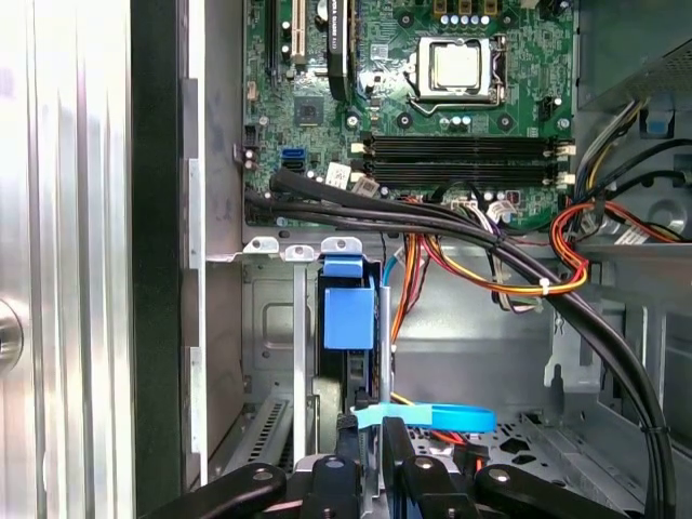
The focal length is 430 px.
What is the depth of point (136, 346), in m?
0.169
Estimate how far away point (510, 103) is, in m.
0.320
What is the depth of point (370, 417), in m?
0.176
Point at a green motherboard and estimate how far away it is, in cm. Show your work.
Location: (292, 108)
Edges: (245, 96), (571, 96)
Span in the image = 571 - 245 = 326 px
True span ≈ 24.5 cm
Depth = focal length × true span / span in the image = 430 × 24.5 / 326 = 32.3 cm
